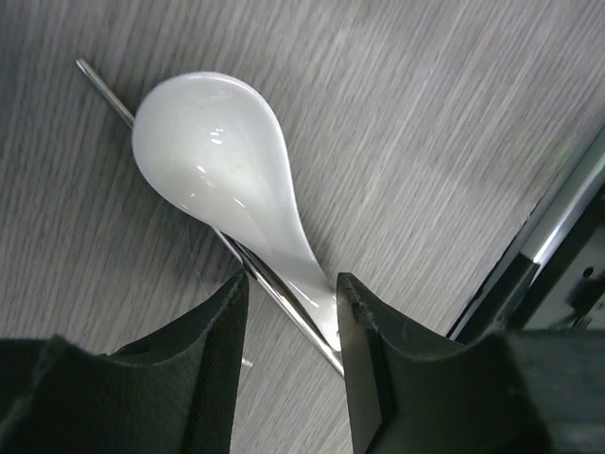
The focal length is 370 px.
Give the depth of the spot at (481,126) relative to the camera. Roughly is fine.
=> 15 centimetres
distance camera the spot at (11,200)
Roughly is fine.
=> 12 centimetres
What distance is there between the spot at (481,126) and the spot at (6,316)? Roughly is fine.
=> 20 centimetres
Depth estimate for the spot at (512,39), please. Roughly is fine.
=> 14 centimetres
